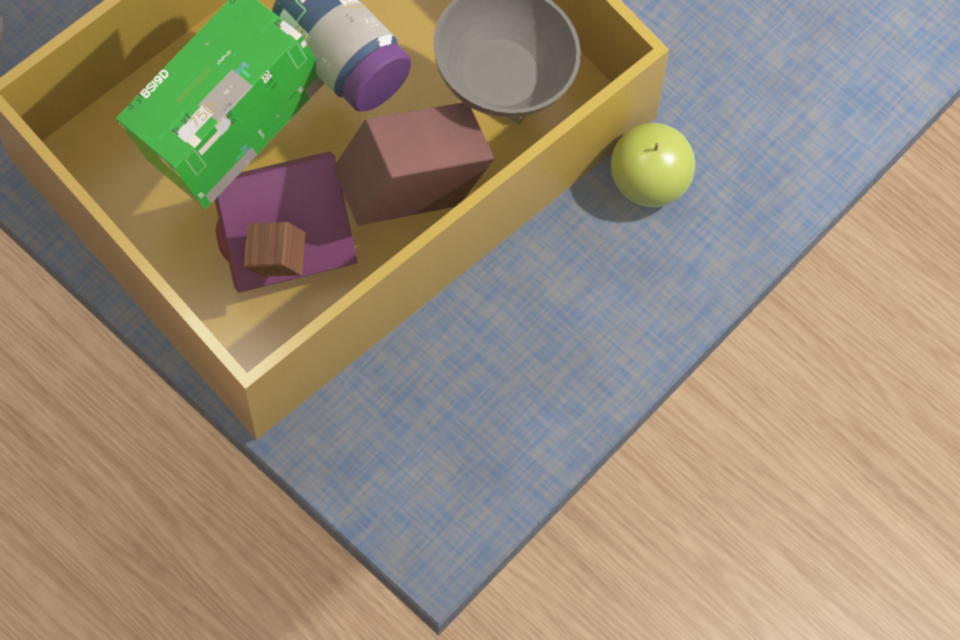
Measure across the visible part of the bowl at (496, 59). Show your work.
Actual size: about 10.6 cm
Edges: (435, 59), (579, 59)
Size in pixels = 579 - 435 = 144 px
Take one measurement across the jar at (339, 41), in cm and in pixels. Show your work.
Actual size: about 5.5 cm
Edges: (316, 65), (369, 12)
Size in pixels = sqrt((369 - 316)^2 + (65 - 12)^2) = 75 px
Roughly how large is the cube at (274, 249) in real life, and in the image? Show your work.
Actual size: about 4.3 cm
Edges: (245, 249), (303, 249)
Size in pixels = 303 - 245 = 58 px
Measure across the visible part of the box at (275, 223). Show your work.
Actual size: about 9.4 cm
Edges: (223, 236), (345, 207)
Size in pixels = sqrt((345 - 223)^2 + (236 - 207)^2) = 125 px
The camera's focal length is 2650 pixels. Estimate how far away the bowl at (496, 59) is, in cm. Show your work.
Distance = focal length * actual size / size in pixels = 2650 * 10.6 / 144 = 195.1 cm
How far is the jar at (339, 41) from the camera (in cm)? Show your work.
Distance = focal length * actual size / size in pixels = 2650 * 5.5 / 75 = 194.3 cm
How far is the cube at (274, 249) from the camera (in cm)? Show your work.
Distance = focal length * actual size / size in pixels = 2650 * 4.3 / 58 = 196.5 cm
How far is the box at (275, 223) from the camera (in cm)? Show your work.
Distance = focal length * actual size / size in pixels = 2650 * 9.4 / 125 = 199.3 cm
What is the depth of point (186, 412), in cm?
293.8
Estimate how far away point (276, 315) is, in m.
1.988
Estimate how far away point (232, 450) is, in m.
2.924
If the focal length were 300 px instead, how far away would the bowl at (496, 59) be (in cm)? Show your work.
Distance = focal length * actual size / size in pixels = 300 * 10.6 / 144 = 22.1 cm
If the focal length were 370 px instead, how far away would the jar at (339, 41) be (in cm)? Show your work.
Distance = focal length * actual size / size in pixels = 370 * 5.5 / 75 = 27.1 cm
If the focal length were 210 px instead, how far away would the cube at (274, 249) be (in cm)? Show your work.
Distance = focal length * actual size / size in pixels = 210 * 4.3 / 58 = 15.6 cm
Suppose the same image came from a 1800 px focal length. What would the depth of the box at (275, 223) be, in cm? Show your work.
Distance = focal length * actual size / size in pixels = 1800 * 9.4 / 125 = 135.4 cm
